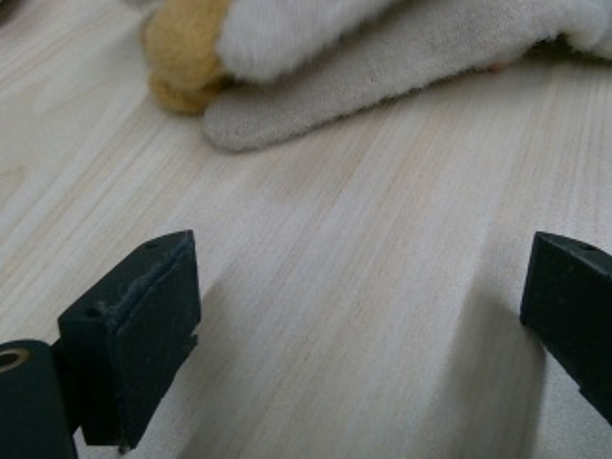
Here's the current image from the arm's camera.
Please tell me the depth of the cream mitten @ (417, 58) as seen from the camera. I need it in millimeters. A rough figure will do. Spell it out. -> One hundred eighteen millimetres
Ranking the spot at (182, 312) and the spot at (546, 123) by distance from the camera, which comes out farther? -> The spot at (546, 123)
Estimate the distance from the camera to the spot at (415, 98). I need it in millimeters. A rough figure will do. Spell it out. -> One hundred thirty-seven millimetres
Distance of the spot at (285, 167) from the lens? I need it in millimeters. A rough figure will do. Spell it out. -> One hundred twenty-five millimetres
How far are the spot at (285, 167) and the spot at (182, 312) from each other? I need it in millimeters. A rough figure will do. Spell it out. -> Fifty-nine millimetres
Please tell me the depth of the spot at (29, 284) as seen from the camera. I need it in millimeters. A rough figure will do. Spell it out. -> One hundred ten millimetres
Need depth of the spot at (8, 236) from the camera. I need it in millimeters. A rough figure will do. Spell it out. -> One hundred seventeen millimetres
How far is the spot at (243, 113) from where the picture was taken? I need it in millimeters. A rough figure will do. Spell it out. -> One hundred twenty-five millimetres
